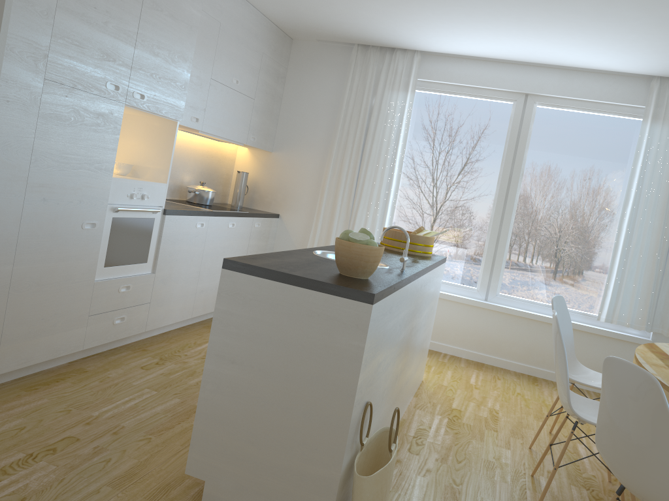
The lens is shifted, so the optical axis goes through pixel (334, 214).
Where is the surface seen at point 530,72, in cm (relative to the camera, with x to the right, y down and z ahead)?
(174, -126, 515)

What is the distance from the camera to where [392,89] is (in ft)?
17.8

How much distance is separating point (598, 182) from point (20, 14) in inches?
177

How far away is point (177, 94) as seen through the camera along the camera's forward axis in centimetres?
377

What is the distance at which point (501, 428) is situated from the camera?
365 centimetres

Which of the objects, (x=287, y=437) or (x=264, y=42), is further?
(x=264, y=42)

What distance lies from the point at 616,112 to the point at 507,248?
4.93 feet

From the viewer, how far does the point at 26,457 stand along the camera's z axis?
232 cm

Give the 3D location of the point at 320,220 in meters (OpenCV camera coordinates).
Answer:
(-0.14, 0.07, 5.61)

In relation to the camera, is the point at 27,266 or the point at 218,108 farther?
the point at 218,108

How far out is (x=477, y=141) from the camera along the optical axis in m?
5.36

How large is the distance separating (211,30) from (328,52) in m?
1.60

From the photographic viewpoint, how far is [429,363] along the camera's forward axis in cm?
486

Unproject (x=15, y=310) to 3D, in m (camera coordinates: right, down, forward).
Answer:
(-1.56, 0.47, 2.83)

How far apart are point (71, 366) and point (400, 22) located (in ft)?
11.2

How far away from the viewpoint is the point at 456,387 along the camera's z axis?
170 inches

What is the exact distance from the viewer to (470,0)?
3.87m

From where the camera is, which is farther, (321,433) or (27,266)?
(27,266)

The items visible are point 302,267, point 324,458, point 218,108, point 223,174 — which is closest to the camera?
point 324,458

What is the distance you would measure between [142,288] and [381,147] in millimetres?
2604

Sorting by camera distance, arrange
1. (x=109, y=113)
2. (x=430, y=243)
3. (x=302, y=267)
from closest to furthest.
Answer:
(x=302, y=267) → (x=109, y=113) → (x=430, y=243)

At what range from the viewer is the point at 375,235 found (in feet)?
17.8

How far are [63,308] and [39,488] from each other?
1198 millimetres
